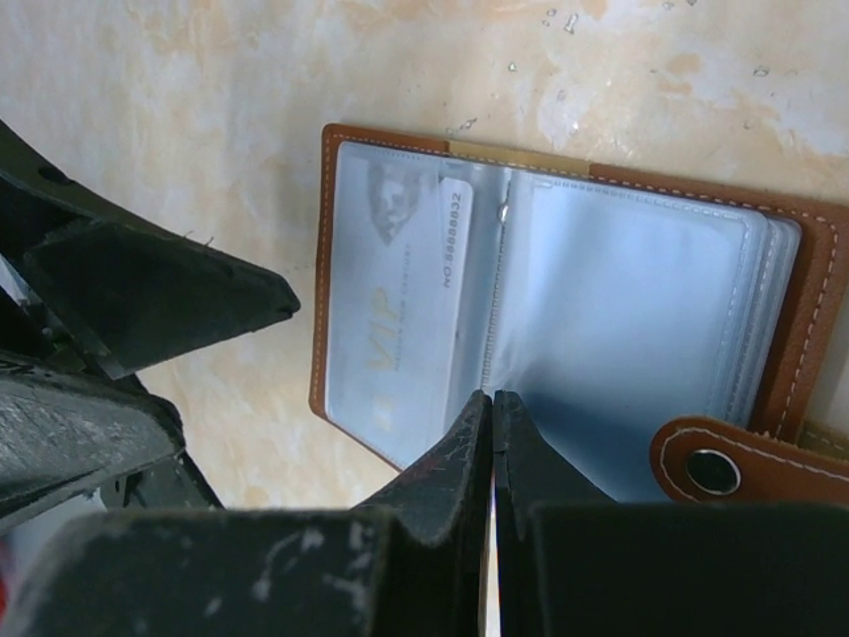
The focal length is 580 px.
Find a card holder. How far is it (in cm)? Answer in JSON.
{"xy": [525, 324], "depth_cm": 14.2}
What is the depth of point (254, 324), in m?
0.176
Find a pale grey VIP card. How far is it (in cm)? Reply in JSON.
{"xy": [405, 206], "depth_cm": 16.2}
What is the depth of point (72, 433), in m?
0.117
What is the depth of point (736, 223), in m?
0.108
